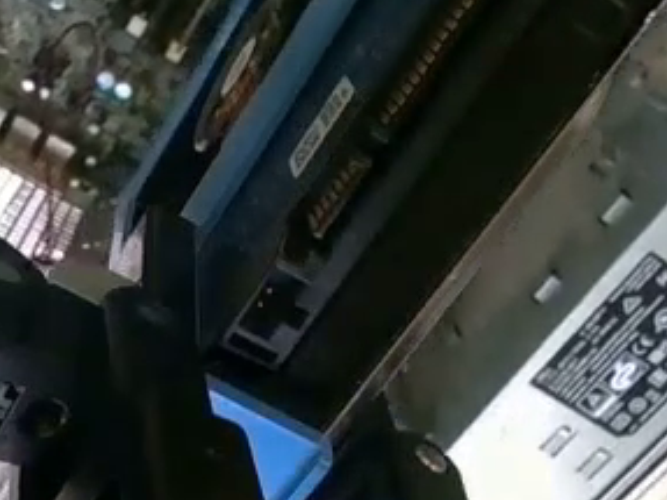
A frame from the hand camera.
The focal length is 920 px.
Can you see whether the spot at column 624, row 468 or the spot at column 240, row 340 is farther from the camera? Between the spot at column 624, row 468 and the spot at column 240, row 340, the greater distance from the camera belongs to the spot at column 624, row 468.
Say which is nearer to the lens: the disk @ column 407, row 91 or the spot at column 105, row 175. Comparing the disk @ column 407, row 91 and the spot at column 105, row 175, the smaller distance from the camera belongs to the disk @ column 407, row 91.
please estimate depth for the spot at column 108, row 412
(Unit: centimetres) The distance from the camera to the spot at column 108, row 412 is 9.5 cm.
For this image, determine the depth of the spot at column 484, row 363. (Unit: centimetres) Relative to the camera, the spot at column 484, row 363 sits at a depth of 37.3 cm.
distance from camera to the spot at column 496, row 77, in centimetres? In this image, the depth of the spot at column 496, row 77 is roughly 12.2 cm.
Give the 3D distance separating the disk @ column 407, row 91 and the spot at column 484, row 363. (Unit: centimetres) The disk @ column 407, row 91 and the spot at column 484, row 363 are 26.2 cm apart.
